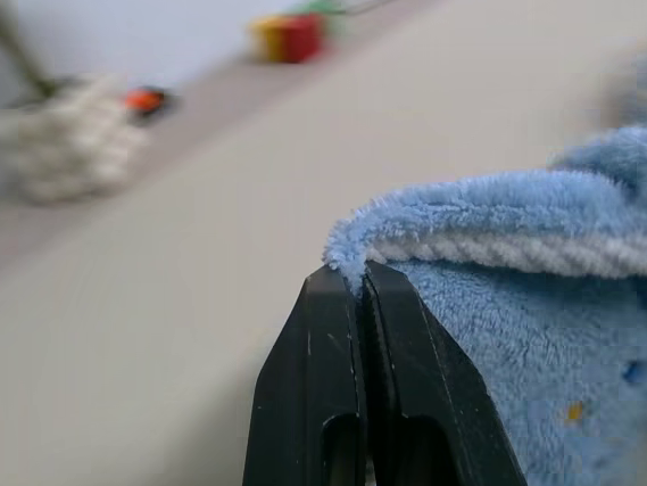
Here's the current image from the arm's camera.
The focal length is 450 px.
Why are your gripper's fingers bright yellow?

Your gripper's fingers aren't yellow; they are black.

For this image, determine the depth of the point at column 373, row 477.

Roughly 70 millimetres.

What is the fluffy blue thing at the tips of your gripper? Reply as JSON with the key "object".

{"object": "towel or plush cloth"}

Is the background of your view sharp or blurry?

The background is blurry, while the fabric near your gripper is fairly sharp.

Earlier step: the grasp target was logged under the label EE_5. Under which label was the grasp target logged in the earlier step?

The grasp target was logged under the label EE_5.

